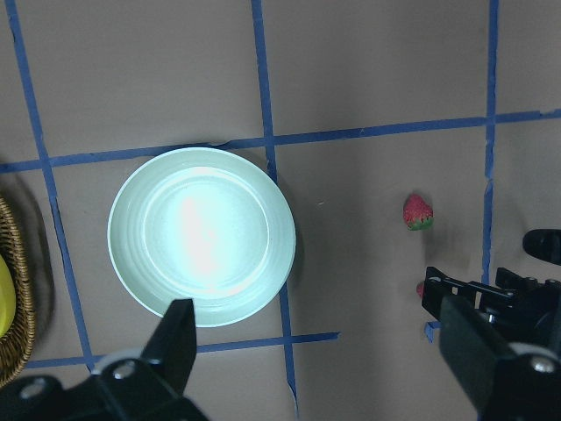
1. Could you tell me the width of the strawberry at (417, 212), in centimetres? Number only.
3.0
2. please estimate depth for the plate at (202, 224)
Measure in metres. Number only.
0.451
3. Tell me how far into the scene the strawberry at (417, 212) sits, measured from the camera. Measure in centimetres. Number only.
44.0
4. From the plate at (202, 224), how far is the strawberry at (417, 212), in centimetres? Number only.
23.4
